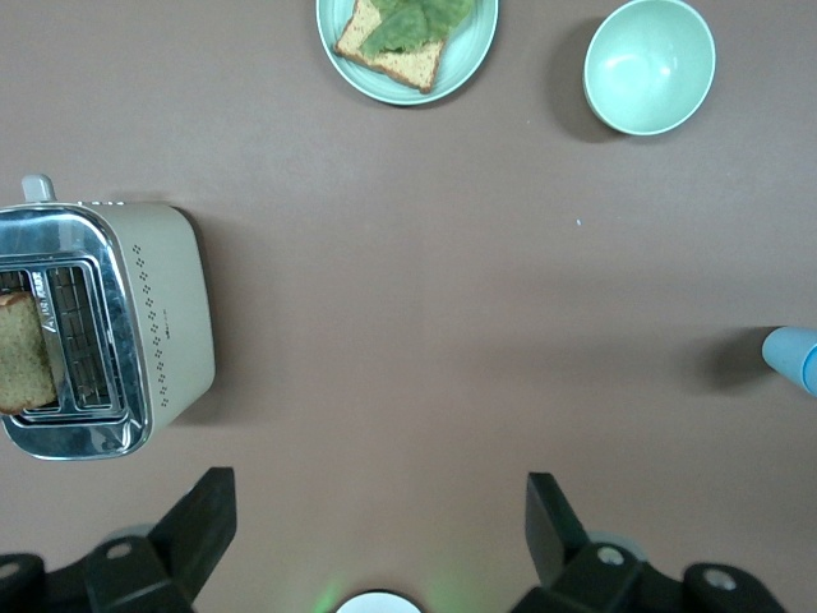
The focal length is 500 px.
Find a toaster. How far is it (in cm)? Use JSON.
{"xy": [111, 273], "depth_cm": 45.1}
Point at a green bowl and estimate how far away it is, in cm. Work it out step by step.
Location: (651, 54)
Edges: (585, 67), (714, 67)
Apparent size = 714 - 585 = 129 px
Actual size ~ 13.3 cm
Distance from the camera = focal length * actual size / apparent size = 500 * 13.3 / 129 = 51.6 cm
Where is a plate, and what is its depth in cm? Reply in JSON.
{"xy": [469, 44], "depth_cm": 55.7}
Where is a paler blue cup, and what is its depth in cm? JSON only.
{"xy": [789, 348], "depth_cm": 57.7}
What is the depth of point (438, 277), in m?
0.622
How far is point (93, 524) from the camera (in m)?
0.708
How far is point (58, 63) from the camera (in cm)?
57.9
